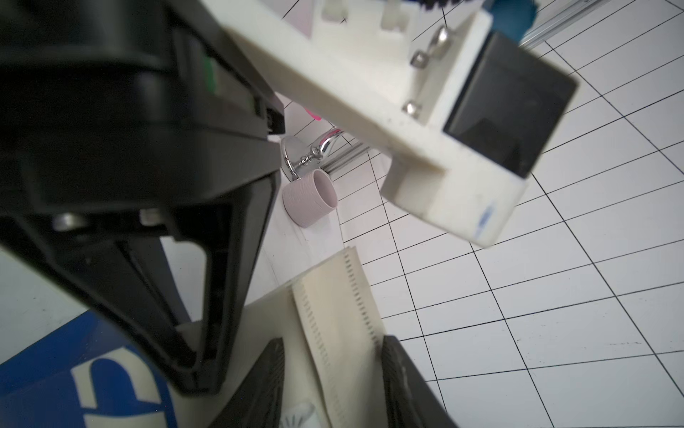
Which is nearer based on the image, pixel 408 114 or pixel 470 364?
pixel 408 114

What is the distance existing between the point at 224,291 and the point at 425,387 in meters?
0.07

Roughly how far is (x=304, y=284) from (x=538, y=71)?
3.63 inches

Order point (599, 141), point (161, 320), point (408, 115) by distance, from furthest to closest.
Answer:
point (599, 141) > point (161, 320) > point (408, 115)

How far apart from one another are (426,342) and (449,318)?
71 millimetres

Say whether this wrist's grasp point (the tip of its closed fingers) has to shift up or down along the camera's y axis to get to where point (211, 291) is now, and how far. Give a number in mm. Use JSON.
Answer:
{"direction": "up", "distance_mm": 28}

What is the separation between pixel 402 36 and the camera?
0.07 meters

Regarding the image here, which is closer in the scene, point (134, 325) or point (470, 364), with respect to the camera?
point (134, 325)

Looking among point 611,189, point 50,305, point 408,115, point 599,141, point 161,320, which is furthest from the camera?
point 599,141

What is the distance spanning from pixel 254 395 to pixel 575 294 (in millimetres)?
580

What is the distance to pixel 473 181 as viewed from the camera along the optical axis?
0.07m

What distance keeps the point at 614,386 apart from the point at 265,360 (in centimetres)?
57.8

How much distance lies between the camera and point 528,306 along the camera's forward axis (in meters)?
0.45

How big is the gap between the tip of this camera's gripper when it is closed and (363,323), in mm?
16

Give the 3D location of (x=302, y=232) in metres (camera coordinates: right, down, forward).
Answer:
(-0.068, 0.040, 0.545)

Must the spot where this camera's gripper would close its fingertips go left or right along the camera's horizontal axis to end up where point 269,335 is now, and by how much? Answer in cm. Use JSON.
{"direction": "left", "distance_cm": 2.6}

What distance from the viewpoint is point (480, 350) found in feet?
1.54

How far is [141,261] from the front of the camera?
89 mm

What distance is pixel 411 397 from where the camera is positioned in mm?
65

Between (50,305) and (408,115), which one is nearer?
(408,115)

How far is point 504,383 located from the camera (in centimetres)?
43.7

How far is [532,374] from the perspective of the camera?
420mm

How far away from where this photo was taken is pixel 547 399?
1.318 ft

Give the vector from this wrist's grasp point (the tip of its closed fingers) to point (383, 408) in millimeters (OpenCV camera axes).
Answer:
(20, 23, 1)

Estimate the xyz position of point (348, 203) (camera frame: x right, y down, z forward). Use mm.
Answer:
(49, -30, 755)

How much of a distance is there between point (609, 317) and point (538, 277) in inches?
3.91

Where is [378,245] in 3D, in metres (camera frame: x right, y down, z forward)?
(0.126, 0.081, 0.654)
